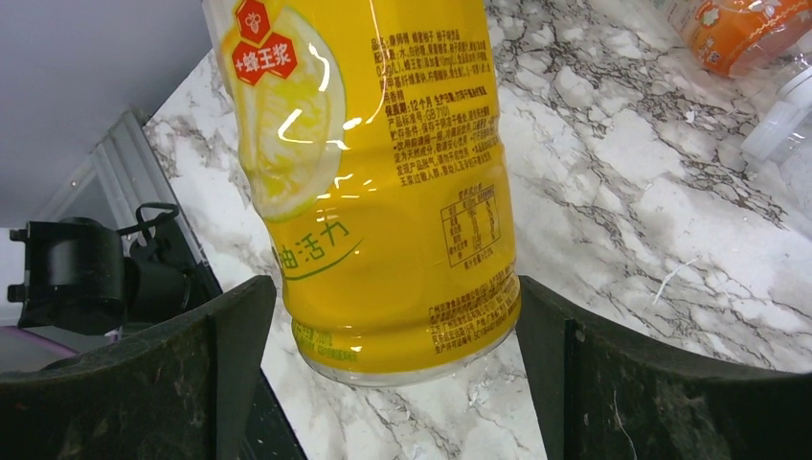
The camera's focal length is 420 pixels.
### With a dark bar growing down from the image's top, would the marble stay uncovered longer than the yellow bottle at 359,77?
yes

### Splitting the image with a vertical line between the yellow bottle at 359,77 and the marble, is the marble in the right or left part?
right

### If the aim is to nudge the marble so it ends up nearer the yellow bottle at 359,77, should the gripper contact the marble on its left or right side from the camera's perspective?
right

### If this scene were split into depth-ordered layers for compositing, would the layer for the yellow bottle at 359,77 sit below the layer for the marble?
no

